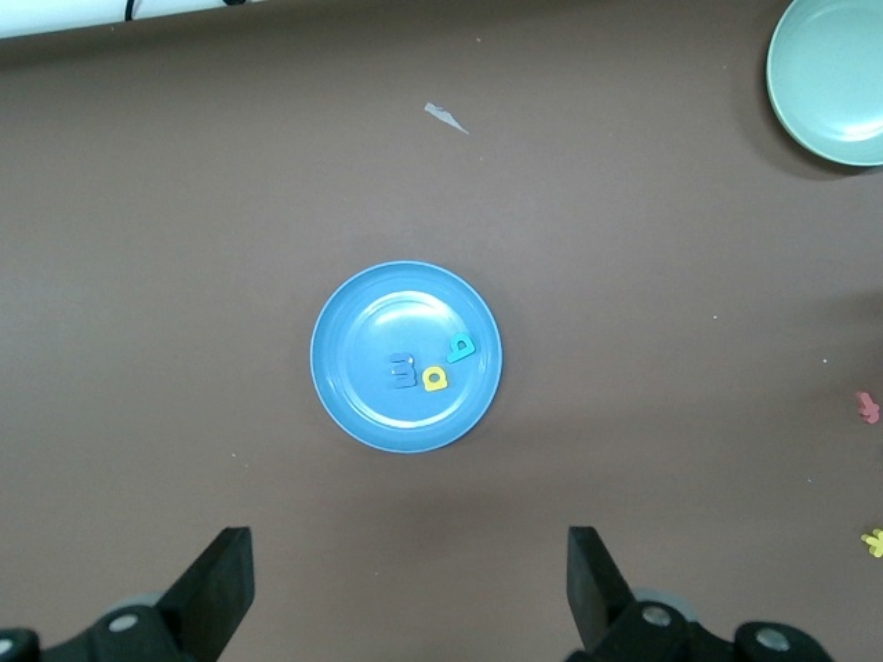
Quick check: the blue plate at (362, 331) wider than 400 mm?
Nope
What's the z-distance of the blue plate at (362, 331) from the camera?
564 mm
